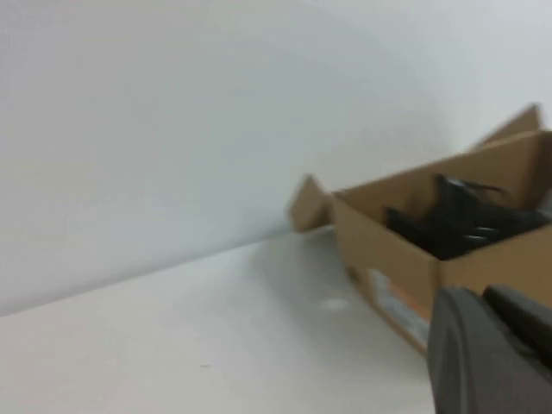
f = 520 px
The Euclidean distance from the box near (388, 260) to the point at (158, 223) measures 42.0 cm.
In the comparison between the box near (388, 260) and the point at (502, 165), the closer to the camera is the box near (388, 260).
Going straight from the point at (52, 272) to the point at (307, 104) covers 46.0 cm.
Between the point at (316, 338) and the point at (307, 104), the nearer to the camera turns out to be the point at (316, 338).
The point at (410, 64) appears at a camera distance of 83.8 cm.
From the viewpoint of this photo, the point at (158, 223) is 81.4 cm away.
